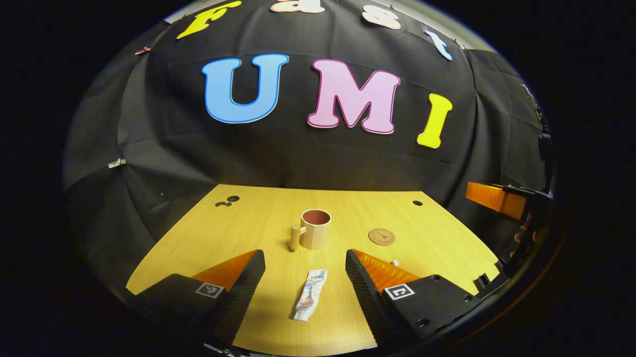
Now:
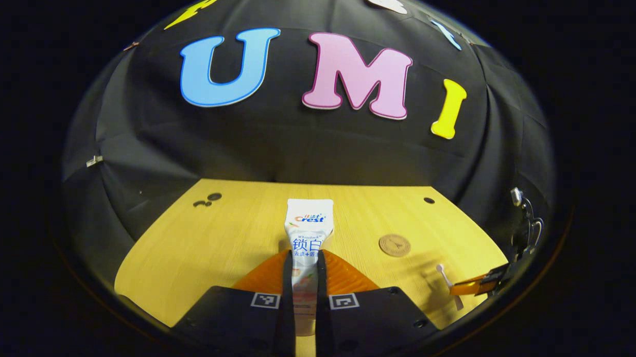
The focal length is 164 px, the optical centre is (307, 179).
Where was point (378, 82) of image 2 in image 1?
[369, 103]
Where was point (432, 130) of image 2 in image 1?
[418, 141]
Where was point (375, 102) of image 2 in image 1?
[366, 120]
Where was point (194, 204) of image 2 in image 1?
[216, 205]
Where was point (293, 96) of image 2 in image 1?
[300, 117]
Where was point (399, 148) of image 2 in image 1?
[389, 158]
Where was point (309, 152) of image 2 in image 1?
[313, 162]
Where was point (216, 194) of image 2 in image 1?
[234, 197]
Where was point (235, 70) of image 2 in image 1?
[253, 93]
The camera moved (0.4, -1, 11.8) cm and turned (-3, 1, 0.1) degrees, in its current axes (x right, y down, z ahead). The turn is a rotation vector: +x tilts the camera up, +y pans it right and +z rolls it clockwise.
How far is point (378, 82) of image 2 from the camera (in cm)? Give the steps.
In image 1: (369, 103)
Lens distortion: too large to triangulate
Estimated depth ≈ 37.1 cm
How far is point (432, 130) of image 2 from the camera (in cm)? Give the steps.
In image 1: (418, 141)
Lens distortion: too large to triangulate
Estimated depth ≈ 46.3 cm
